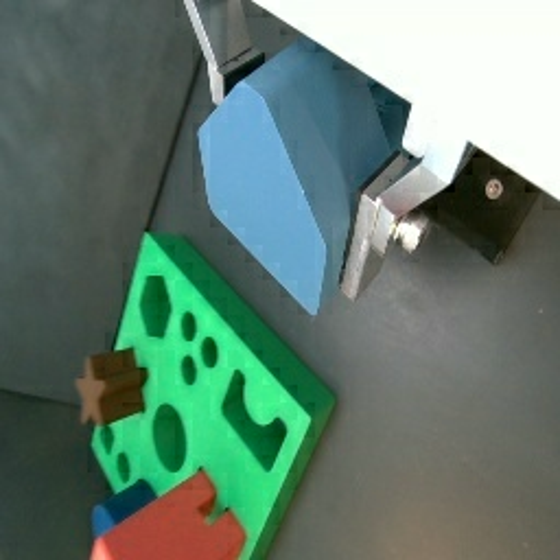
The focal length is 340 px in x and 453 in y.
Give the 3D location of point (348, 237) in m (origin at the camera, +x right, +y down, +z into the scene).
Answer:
(0.029, -0.013, 0.130)

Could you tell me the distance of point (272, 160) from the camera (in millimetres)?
122

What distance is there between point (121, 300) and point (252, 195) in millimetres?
378

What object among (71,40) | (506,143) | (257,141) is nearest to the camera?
(506,143)

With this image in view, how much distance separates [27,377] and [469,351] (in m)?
0.541

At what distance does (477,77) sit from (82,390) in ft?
1.260

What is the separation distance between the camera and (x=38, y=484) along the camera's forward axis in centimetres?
42.3

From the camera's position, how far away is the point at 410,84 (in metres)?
0.073

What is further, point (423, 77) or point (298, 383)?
point (298, 383)

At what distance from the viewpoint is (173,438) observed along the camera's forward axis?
1.255 feet

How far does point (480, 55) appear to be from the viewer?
0.199 ft

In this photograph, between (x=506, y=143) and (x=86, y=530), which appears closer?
(x=506, y=143)

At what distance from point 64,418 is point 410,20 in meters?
0.563

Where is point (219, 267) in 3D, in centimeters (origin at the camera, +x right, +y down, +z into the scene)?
(-5.8, -1.2, 37.3)

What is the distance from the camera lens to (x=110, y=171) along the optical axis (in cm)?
40.1

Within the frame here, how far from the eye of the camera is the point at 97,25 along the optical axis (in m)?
0.349

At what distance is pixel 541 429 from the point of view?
22.1 centimetres

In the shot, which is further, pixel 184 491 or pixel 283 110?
pixel 184 491

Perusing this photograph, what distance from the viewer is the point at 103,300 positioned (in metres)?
0.456

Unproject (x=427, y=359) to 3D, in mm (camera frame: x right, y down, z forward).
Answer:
(117, 44, 259)

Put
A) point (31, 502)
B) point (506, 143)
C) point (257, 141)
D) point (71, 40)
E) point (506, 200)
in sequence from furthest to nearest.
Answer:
point (31, 502)
point (71, 40)
point (506, 200)
point (257, 141)
point (506, 143)

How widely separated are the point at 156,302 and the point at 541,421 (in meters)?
0.355

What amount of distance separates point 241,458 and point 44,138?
1.106 feet
